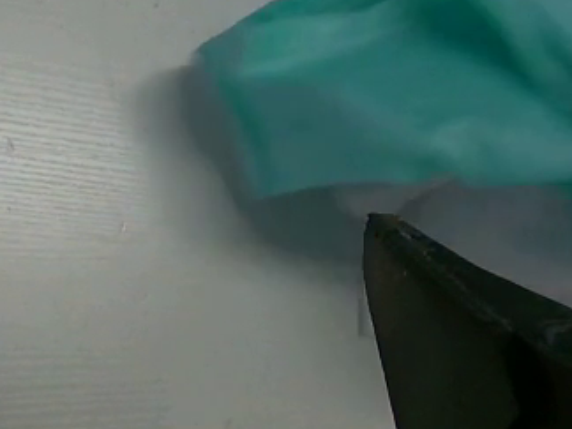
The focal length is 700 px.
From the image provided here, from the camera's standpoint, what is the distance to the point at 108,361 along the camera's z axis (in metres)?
0.356

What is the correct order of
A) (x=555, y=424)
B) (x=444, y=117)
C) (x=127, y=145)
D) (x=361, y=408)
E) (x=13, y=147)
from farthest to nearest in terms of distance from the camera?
(x=361, y=408)
(x=127, y=145)
(x=13, y=147)
(x=444, y=117)
(x=555, y=424)

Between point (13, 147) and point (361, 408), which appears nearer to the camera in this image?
point (13, 147)

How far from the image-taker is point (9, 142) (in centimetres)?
33.8

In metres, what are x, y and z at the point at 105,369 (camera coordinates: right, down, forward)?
(-0.093, 0.080, 0.354)

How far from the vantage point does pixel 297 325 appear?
0.416 metres

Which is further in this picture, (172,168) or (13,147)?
(172,168)

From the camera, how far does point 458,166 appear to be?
273 millimetres

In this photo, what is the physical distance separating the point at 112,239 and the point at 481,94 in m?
0.196

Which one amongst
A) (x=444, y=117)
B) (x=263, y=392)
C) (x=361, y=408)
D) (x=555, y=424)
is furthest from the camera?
(x=361, y=408)

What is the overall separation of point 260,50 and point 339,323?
7.44 inches

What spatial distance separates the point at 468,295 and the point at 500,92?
0.202 metres

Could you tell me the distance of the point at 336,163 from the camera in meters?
0.304

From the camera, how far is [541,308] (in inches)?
3.90

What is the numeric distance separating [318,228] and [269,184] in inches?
4.03

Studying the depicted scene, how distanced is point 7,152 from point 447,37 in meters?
0.217

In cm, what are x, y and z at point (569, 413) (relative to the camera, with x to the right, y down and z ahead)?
(2.7, 1.9, 7.4)

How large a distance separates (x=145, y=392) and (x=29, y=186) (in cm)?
12.3

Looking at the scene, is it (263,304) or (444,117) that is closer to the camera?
(444,117)

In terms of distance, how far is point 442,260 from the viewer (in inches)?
4.62

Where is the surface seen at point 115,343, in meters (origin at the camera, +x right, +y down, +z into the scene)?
(-0.089, 0.067, 0.358)

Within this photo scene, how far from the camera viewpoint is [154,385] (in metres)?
0.367

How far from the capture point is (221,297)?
0.393 m
